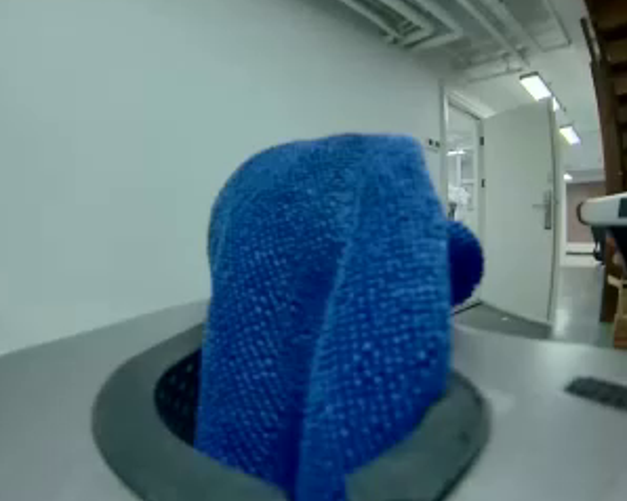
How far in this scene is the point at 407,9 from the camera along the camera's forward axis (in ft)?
5.400

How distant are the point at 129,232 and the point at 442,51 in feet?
9.882

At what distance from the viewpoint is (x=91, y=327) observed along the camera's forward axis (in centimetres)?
118.0

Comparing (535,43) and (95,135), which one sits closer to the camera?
(95,135)

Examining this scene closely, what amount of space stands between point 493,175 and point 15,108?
12.415ft

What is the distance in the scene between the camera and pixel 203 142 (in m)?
1.330

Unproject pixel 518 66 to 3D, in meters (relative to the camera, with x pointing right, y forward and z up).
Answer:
(2.076, 2.483, 1.610)

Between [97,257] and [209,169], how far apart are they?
617 mm

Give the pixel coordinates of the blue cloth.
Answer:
[331,337]

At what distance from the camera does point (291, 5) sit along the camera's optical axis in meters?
1.485

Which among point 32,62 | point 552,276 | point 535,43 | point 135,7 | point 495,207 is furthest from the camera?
point 495,207

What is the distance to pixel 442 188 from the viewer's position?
2.646m

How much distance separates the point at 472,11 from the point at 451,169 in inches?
63.29

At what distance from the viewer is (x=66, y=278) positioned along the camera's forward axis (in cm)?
109.1

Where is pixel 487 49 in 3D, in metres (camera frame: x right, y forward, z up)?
(1.733, 2.433, 1.761)

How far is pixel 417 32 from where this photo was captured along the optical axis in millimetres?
1930

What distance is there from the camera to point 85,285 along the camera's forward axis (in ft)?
3.744

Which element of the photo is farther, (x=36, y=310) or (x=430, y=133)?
(x=430, y=133)
